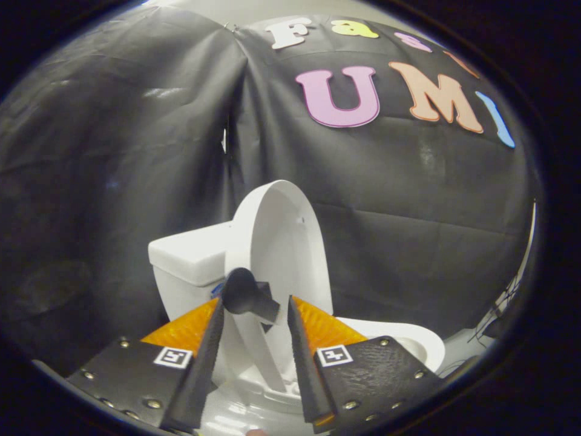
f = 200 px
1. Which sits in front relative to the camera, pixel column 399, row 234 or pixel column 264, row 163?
Pixel column 399, row 234.
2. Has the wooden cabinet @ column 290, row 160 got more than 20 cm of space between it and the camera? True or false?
Can't see any wooden cabinet.
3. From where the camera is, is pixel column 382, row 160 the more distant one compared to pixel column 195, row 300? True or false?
True.
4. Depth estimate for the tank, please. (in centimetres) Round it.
Approx. 19 cm.
